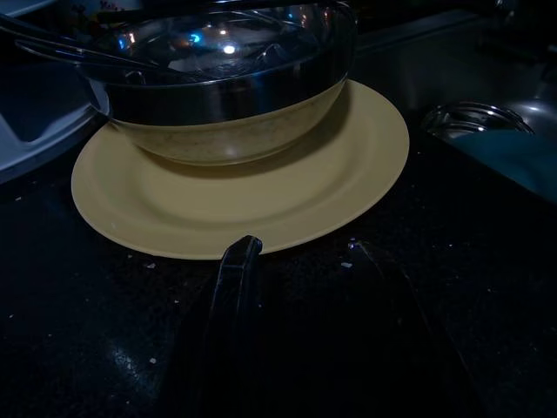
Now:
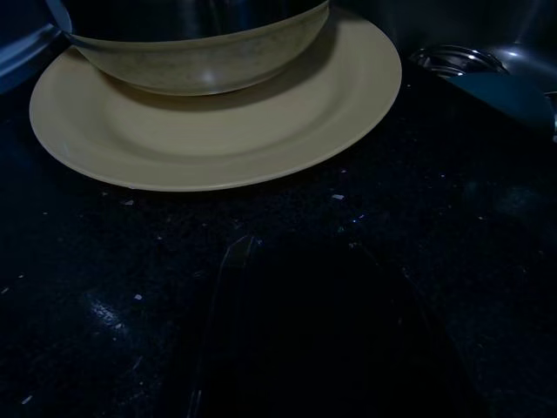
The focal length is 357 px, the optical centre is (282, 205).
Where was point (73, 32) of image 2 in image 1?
[110, 115]
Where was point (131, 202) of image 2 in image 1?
[153, 265]
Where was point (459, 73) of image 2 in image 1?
[480, 128]
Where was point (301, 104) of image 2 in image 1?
[315, 171]
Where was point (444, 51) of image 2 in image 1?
[462, 108]
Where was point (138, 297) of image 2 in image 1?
[153, 361]
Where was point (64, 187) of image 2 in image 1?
[95, 249]
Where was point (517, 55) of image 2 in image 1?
[538, 109]
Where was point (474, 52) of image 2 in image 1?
[493, 108]
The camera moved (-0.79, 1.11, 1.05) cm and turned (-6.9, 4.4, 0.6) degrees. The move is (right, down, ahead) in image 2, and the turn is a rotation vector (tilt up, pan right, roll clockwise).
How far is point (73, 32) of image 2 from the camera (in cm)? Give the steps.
In image 1: (110, 115)
Lens distortion: small
With the camera's turn undone = (110, 115) rotated by (6.9, -4.4, -0.6) degrees = (66, 65)
Shift in y = 65 - 32 = 33 px
Pixels from centre = 65 - 205 = -140 px
Depth = (focal length · move down - pixels from centre · move ahead) / shift = (357 · 1.11 - (-140) · 1.05) / 33 = (396.27 - (-147)) / 33 = 543.27 / 33 = 16.5 cm
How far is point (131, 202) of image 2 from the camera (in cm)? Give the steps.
In image 1: (153, 265)
Lens distortion: small
With the camera's turn undone = (153, 265) rotated by (6.9, -4.4, -0.6) degrees = (123, 224)
Shift in y = 224 - 202 = 22 px
Pixels from centre = 224 - 205 = 19 px
Depth = (focal length · move down - pixels from centre · move ahead) / shift = (357 · 1.11 - 19 · 1.05) / 22 = (396.27 - 19.95) / 22 = 376.32 / 22 = 17.1 cm
